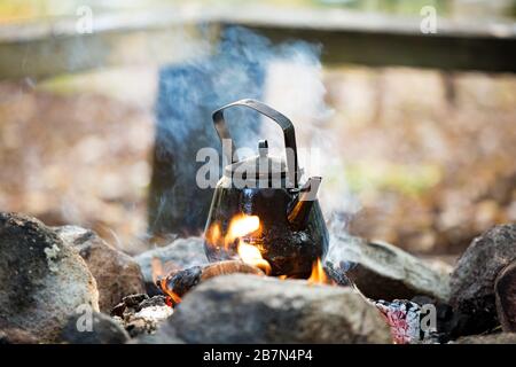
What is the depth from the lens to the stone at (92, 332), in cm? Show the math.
Edge pixels: (59, 336), (129, 336)
Actual span across the line of sight ≈ 24.0 cm
Span in the image = 129 - 59 = 70 px
Focal length ≈ 730 px
Distance from the camera = focal length × actual span / span in the image = 730 × 24.0 / 70 = 250.3 cm
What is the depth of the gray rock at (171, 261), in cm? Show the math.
Edge pixels: (138, 264), (203, 243)
Actual span across the line of sight ≈ 36.8 cm
Span in the image = √((203 - 138)² + (264 - 243)²) = 68 px
Distance from the camera = focal length × actual span / span in the image = 730 × 36.8 / 68 = 395.1 cm
